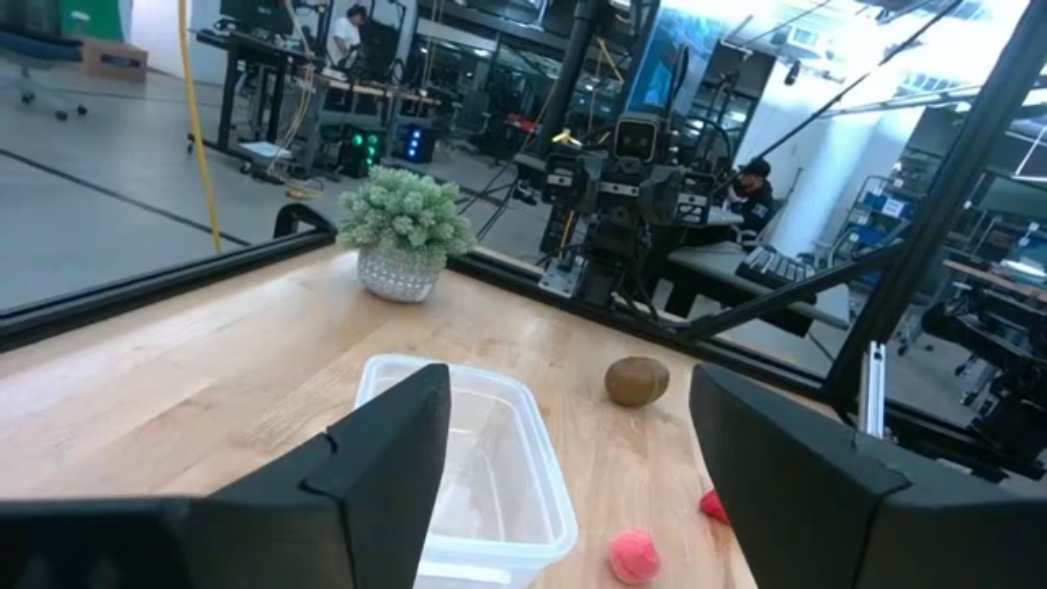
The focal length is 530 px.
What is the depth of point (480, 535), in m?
0.317
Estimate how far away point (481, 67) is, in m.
3.912
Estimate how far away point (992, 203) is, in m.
3.019
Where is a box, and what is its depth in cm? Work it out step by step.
Location: (115, 59)
Opposite edges: (81, 55), (146, 65)
Span in the image = √((146 - 81)² + (65 - 55)²) = 66 px
Actual span ≈ 53.1 cm
Distance from the camera = focal length × actual span / span in the image = 530 × 53.1 / 66 = 426.4 cm
